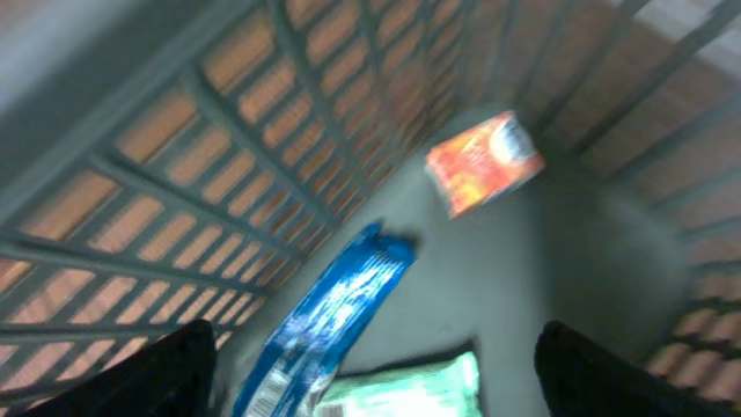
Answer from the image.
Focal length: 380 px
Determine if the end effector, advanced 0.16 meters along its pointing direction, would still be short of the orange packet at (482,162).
yes
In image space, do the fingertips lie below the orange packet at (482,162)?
Yes.
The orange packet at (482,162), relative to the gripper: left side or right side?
Confirmed: right.
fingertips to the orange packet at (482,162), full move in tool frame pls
The gripper should go 0.086 meters to the right, 0.025 meters down and 0.212 meters forward.
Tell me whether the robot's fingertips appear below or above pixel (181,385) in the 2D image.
In the 2D image, the robot's fingertips are above pixel (181,385).
